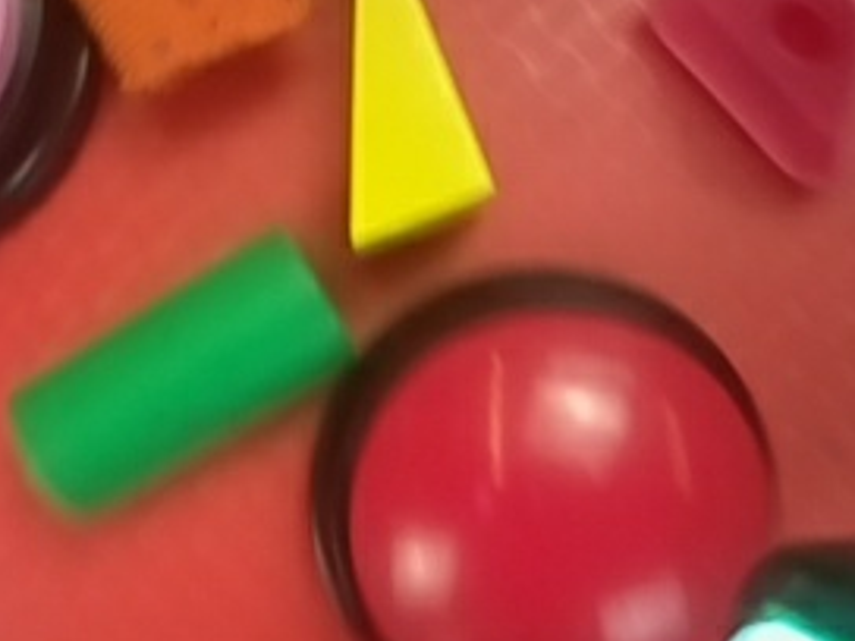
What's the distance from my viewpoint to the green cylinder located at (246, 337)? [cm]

18.3cm

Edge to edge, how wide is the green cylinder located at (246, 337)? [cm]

2.7cm

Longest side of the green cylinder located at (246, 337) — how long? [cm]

6.1cm

